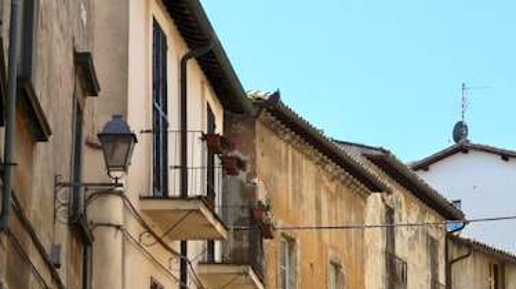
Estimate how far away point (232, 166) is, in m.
22.22
